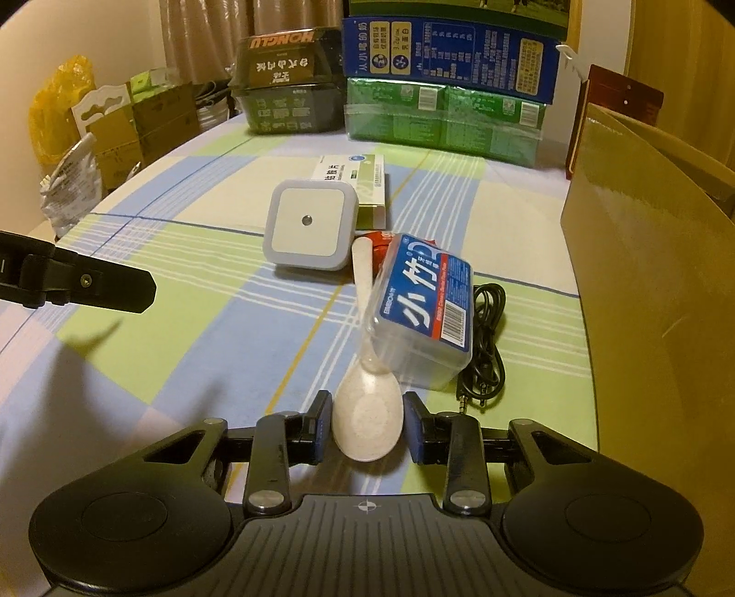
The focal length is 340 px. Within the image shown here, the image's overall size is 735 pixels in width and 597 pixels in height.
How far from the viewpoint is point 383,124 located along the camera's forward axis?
16.36 inches

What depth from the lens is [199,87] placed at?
45.06 inches

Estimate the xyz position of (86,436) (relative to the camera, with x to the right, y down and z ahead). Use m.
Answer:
(-0.171, 0.072, 0.150)

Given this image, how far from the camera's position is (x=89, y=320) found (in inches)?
8.58

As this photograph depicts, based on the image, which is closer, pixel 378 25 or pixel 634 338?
pixel 634 338

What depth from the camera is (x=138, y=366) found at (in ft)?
0.618

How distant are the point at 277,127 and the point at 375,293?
0.438 metres

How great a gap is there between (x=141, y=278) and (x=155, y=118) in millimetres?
1189

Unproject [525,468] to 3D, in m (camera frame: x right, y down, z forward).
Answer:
(0.037, 0.035, 0.069)

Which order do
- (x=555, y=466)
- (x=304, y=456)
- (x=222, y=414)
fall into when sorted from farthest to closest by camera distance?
(x=222, y=414)
(x=304, y=456)
(x=555, y=466)

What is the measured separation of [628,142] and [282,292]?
0.823ft

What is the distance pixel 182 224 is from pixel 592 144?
1.267 ft

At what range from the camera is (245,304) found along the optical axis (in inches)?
8.99

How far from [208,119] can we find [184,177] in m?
1.107

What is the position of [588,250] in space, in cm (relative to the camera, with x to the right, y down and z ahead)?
(16.6, -5.0, 21.4)

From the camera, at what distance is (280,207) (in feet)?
0.785

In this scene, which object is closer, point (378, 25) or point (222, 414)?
point (222, 414)

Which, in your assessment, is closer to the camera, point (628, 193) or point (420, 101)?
point (628, 193)

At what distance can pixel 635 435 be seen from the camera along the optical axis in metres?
0.111

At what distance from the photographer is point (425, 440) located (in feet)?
0.310

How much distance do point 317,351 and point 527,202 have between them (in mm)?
276

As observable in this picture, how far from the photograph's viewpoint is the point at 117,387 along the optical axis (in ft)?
0.578

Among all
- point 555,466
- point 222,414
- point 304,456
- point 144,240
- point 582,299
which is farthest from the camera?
point 144,240
